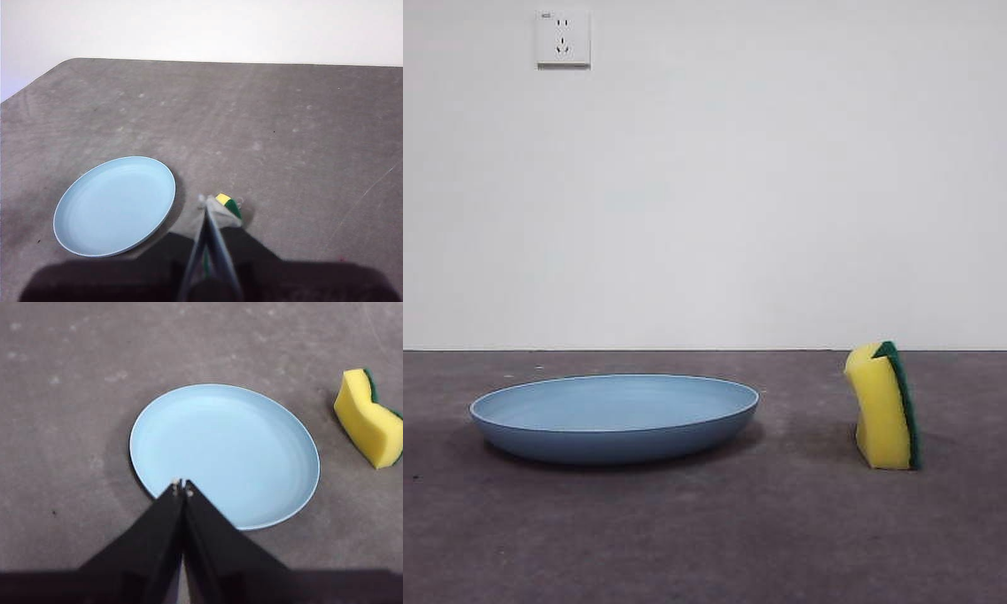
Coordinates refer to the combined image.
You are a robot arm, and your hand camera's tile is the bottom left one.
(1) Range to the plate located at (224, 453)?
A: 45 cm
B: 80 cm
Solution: A
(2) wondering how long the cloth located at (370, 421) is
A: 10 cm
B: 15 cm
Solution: A
